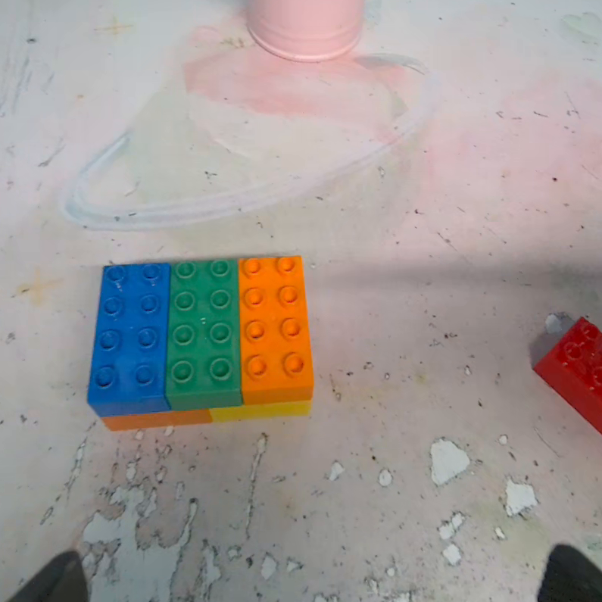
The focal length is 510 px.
To drag the blue brick at x=131, y=330 toward the middle of the image, which side of it do you hold, left or right?

right

Which half of the picture would contain the blue brick at x=131, y=330, right or left, after a flip that keeps the top and bottom edges where they are?

right

